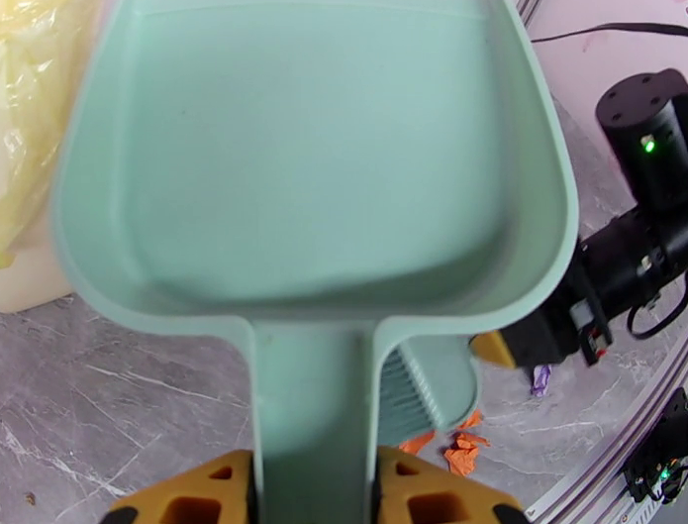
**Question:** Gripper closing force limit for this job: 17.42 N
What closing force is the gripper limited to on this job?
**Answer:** The gripper's closing force is limited to 17.42 N.

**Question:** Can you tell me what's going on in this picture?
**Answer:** A gripper with orange-yellow fingers holds a mint green dustpan above a grey marbled surface, with a black robot arm, a brush and some crumpled orange and purple scraps nearby.

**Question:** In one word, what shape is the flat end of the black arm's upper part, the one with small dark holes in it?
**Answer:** Round

**Question:** i need the depth for the dustpan located at 309,168
**Answer:** 0.115 m

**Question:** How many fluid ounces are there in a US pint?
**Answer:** 16 fluid ounces

